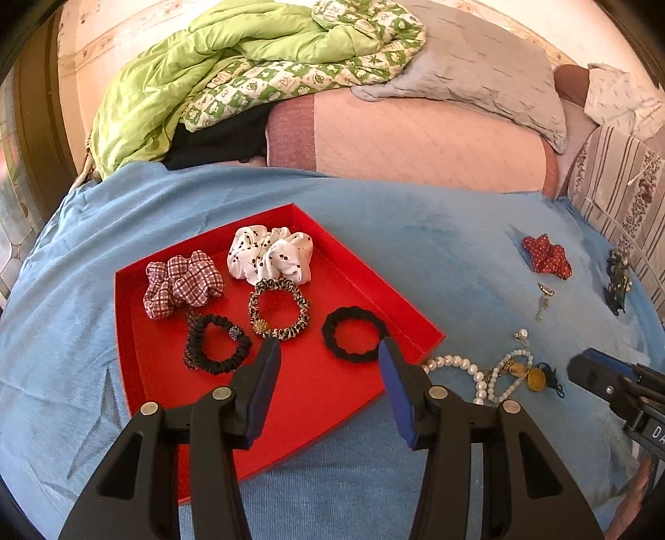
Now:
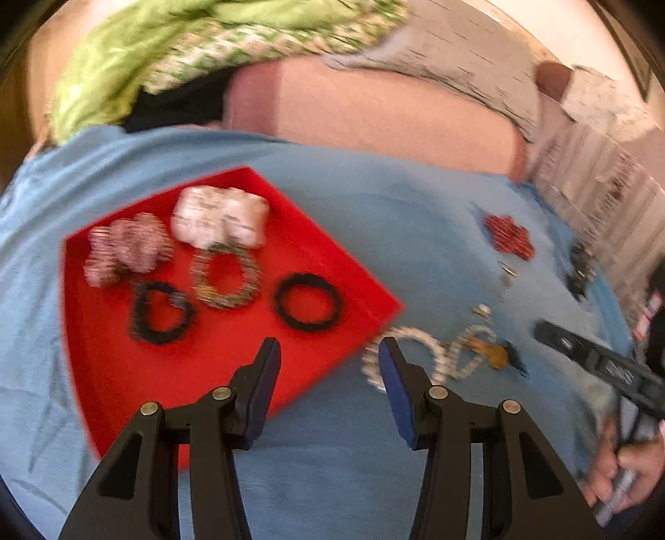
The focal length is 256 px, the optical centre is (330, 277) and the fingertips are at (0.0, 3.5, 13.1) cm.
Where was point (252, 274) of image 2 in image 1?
[300, 308]
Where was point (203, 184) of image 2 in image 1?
[252, 222]
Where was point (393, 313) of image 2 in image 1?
[436, 342]
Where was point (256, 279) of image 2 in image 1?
[304, 313]
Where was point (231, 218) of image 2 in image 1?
[280, 256]
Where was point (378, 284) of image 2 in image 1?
[420, 313]
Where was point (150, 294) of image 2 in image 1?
[204, 326]
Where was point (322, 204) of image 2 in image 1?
[365, 239]
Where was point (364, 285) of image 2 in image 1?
[407, 315]
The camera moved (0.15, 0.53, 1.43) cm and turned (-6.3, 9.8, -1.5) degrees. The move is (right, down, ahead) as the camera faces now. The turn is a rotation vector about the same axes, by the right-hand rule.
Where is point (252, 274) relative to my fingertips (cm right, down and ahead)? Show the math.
Match in image 1: (300, 308)
Lens distortion: small
Without the rotation = (300, 308) rotated by (6.3, -9.8, 1.5) degrees = (254, 279)
Disparity in y = 279 - 274 = 5 px, too small to triangulate
Depth ≈ 20.5 cm
Right of the camera ≈ -6.5 cm
Down from the camera ≈ -0.3 cm
From the fingertips = (right, down, depth) - fingertips = (-6.5, -0.3, 20.5) - (0.0, 3.5, 13.1) = (-6.5, -3.8, 7.4) cm
Between the fingers? no
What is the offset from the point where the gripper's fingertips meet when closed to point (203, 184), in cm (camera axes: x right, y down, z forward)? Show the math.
Match in image 1: (252, 222)
Lens distortion: too large to triangulate
Depth ≈ 24.3 cm
Right of the camera ≈ -13.9 cm
Down from the camera ≈ -10.3 cm
From the fingertips = (right, down, depth) - fingertips = (-13.9, -10.3, 24.3) - (0.0, 3.5, 13.1) = (-13.9, -13.8, 11.2) cm
Between the fingers? no
